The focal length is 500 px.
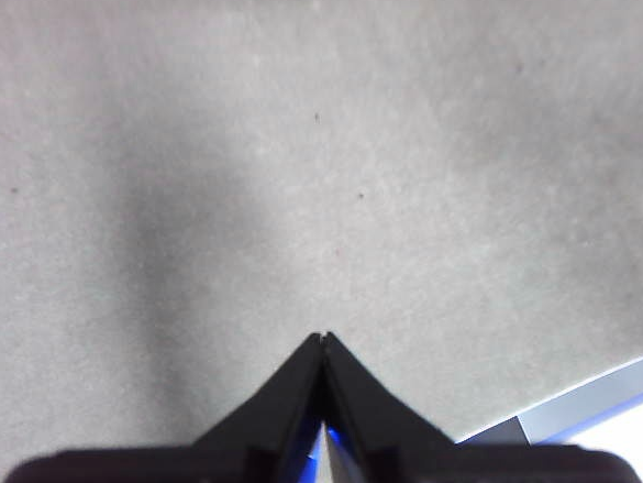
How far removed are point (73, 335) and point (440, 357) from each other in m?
0.243

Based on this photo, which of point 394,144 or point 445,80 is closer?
point 394,144

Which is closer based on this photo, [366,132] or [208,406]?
[208,406]

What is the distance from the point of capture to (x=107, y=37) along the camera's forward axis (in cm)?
37.7

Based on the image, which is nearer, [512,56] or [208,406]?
[208,406]

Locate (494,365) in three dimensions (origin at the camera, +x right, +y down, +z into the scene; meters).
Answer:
(0.123, 0.089, 0.355)

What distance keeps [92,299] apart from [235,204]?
113 millimetres

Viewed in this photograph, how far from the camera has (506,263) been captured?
1.251 ft

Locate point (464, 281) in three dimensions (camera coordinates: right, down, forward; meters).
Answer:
(0.106, 0.029, 0.371)

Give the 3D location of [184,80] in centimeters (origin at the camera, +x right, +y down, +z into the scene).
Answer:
(-10.3, -12.1, 37.8)

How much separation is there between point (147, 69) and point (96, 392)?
23.1cm

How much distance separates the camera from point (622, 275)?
0.396 metres

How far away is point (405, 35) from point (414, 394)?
292mm

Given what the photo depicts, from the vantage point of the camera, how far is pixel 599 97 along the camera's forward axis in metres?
0.445

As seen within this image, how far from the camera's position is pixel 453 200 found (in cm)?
38.9

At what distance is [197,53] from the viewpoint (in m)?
0.387

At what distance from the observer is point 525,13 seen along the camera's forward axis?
0.458 m

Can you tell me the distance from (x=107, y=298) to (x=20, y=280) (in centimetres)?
5.4

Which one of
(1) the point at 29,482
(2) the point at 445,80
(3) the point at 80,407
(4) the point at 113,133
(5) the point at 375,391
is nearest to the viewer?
(1) the point at 29,482

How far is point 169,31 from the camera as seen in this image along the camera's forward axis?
0.388 meters

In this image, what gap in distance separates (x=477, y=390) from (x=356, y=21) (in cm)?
30.8

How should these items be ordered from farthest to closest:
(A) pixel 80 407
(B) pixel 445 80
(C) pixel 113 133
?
(B) pixel 445 80
(C) pixel 113 133
(A) pixel 80 407

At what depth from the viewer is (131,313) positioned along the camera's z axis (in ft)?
1.058
